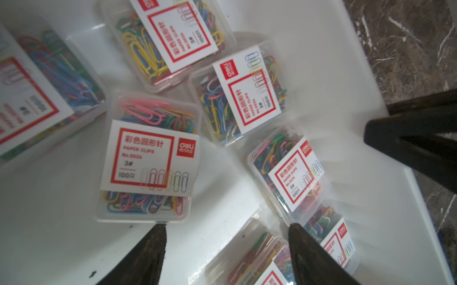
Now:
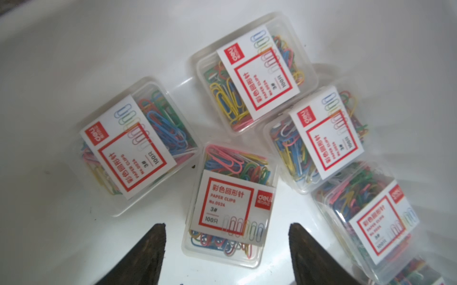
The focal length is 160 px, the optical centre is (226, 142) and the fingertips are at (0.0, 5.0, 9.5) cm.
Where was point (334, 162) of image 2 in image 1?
[253, 119]
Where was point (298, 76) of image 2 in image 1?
[218, 37]
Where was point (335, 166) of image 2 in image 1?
[254, 122]
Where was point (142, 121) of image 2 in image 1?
[19, 57]
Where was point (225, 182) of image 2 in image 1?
[140, 132]
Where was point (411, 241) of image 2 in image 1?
[319, 189]
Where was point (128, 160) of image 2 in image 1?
out of view
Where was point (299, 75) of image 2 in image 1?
[219, 37]
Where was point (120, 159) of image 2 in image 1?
out of view
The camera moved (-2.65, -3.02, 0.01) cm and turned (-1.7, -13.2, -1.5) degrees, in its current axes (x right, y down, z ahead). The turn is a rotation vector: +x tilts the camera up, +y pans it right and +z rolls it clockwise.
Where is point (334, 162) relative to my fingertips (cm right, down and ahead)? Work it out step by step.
Same point in image 1: (253, 119)
Lens distortion: small
With the camera's turn undone = (253, 119) rotated by (1.7, 13.2, 1.5) degrees = (294, 114)
Shift in y = 114 - 162 = -48 px
Pixels from centre = 114 - 142 = -28 px
Depth = (focal length * move down - pixels from centre * move ahead) / shift = (160 * (-3.02) - (-28) * 0.01) / (-48) = (-483.2 - (-0.28)) / (-48) = -482.92 / (-48) = 10.1 cm
Right of the camera = (x - centre x) * depth / focal length = (334 - 226) * 10.1 / 160 = 6.8 cm
Down from the camera = (y - centre y) * depth / focal length = (162 - 142) * 10.1 / 160 = 1.3 cm
Offset = (right, down, depth) - fingertips = (6.8, 1.3, 10.1) - (0.0, 5.0, 9.5) = (6.8, -3.7, 0.6) cm
If I closed now, would that point be between the fingertips? no
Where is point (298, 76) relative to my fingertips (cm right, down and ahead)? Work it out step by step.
Same point in image 1: (218, 37)
Lens distortion: small
With the camera's turn undone = (218, 37) rotated by (1.7, 13.2, 1.5) degrees = (258, 28)
Shift in y = 28 - 76 = -48 px
Pixels from centre = 28 - 142 = -114 px
Depth = (focal length * move down - pixels from centre * move ahead) / shift = (160 * (-3.02) - (-114) * 0.01) / (-48) = (-483.2 - (-1.14)) / (-48) = -482.06 / (-48) = 10.0 cm
Right of the camera ~ 4.5 cm
Down from the camera ~ -3.9 cm
Offset = (right, down, depth) - fingertips = (4.5, -3.9, 10.0) - (0.0, 5.0, 9.5) = (4.5, -8.9, 0.5) cm
If I closed now, would that point be between the fingertips? no
